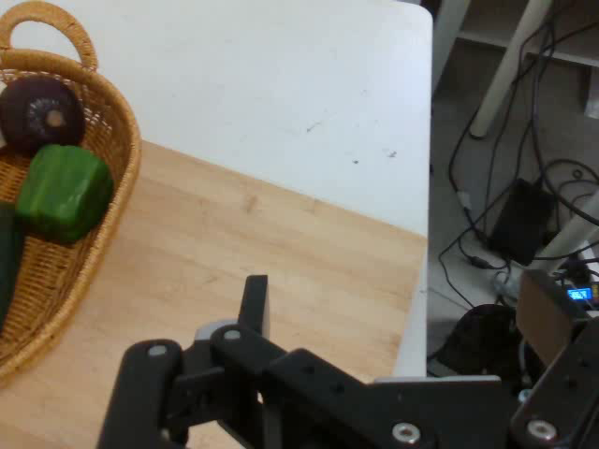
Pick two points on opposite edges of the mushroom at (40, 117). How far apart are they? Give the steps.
Actual size ~ 7.0 cm
Edge pixels: (31, 75), (47, 143)
Size in pixels = sqrt((47 - 31)**2 + (143 - 75)**2) = 70 px
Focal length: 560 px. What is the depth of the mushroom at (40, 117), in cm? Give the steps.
Distance from the camera = focal length * actual size / size in pixels = 560 * 7.0 / 70 = 56.0 cm
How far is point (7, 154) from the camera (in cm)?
59.3
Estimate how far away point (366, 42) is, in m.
0.765
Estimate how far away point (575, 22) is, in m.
1.441
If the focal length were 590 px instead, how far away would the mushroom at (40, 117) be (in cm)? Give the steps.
Distance from the camera = focal length * actual size / size in pixels = 590 * 7.0 / 70 = 59.0 cm
